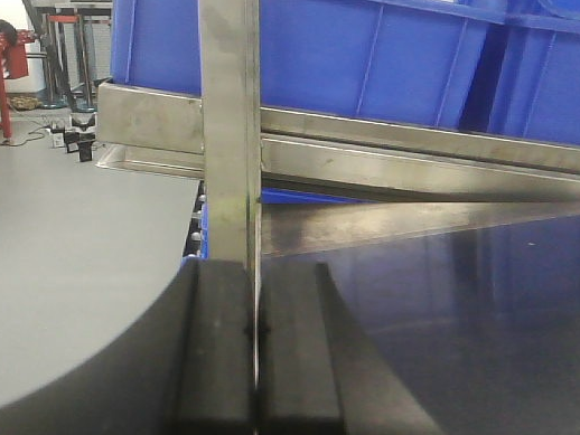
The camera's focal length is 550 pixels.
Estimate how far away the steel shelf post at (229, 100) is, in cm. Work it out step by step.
Physical span ~ 6.0 cm
Endpoints: (203, 100), (259, 100)
Apparent span = 259 - 203 = 56 px
Depth = focal length * physical span / apparent span = 550 * 6.0 / 56 = 58.9 cm
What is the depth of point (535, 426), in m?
0.281
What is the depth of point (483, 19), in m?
0.647
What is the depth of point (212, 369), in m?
0.082
